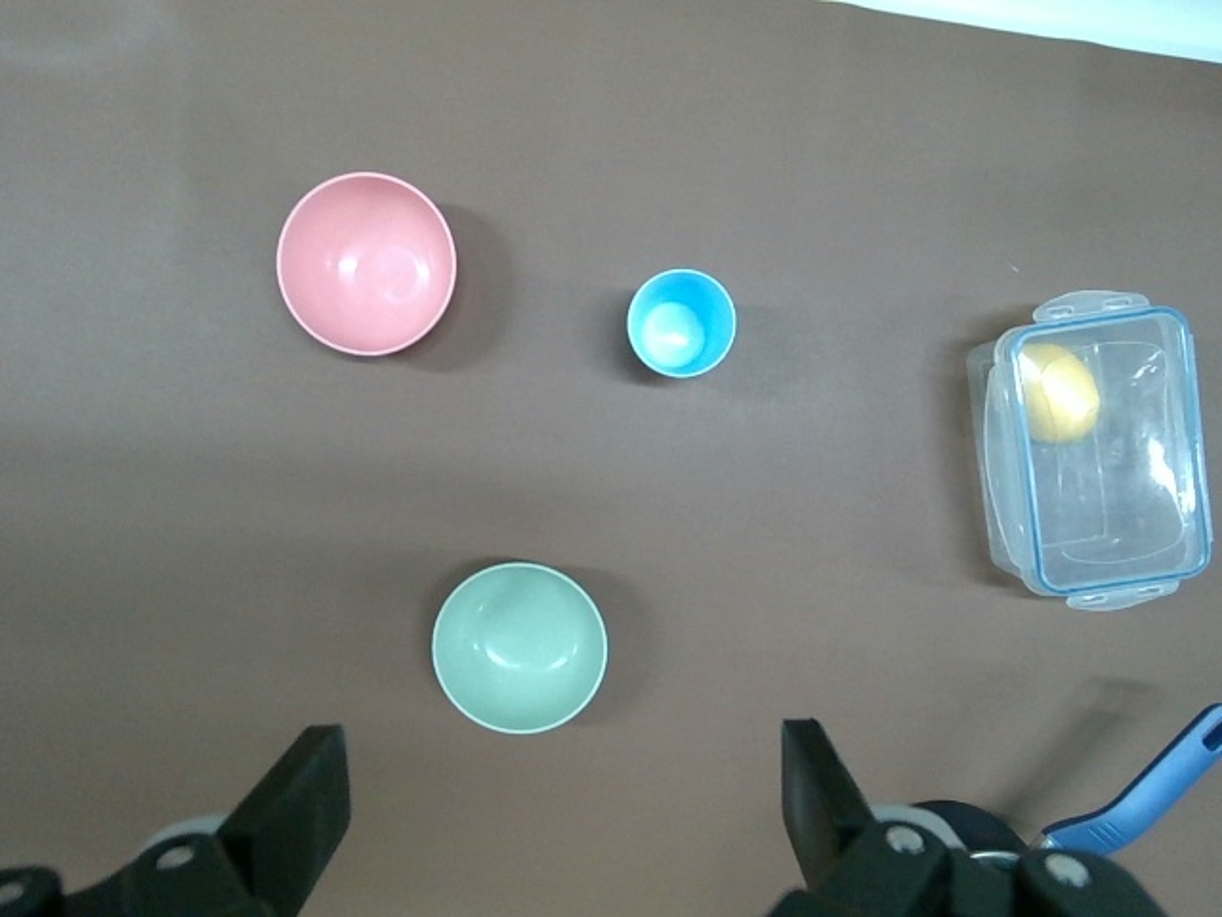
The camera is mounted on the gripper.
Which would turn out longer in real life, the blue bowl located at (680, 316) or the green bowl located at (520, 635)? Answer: The green bowl.
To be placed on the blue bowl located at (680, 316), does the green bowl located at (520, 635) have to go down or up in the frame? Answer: Up.
